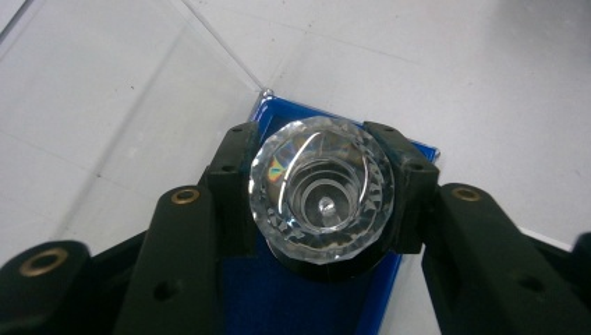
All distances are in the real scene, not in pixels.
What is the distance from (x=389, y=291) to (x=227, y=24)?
0.547 ft

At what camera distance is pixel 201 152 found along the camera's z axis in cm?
15.9

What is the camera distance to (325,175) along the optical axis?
8.8cm

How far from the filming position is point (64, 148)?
0.550 ft

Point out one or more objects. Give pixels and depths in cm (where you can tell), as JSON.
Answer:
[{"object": "blue insert", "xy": [293, 293], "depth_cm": 12.2}, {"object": "faceted glass lens", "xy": [321, 200]}]

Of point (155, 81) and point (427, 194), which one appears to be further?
point (155, 81)

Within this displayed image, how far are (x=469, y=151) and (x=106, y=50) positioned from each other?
0.213 meters

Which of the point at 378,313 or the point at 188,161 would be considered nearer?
the point at 378,313

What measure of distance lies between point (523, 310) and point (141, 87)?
0.625 ft

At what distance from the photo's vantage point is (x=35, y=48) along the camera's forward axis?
0.189m

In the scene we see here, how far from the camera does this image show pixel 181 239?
0.205 ft

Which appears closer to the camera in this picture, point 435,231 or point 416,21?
point 435,231

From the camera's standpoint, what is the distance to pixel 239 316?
0.398 feet

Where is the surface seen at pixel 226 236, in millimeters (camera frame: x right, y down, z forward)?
(-20, 19, 85)

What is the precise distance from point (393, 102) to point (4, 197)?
0.702 ft

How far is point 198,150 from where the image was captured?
15.9 centimetres

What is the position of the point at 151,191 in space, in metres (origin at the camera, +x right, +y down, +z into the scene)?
(-0.075, 0.012, 0.156)

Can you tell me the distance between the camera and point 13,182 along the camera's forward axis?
0.541ft
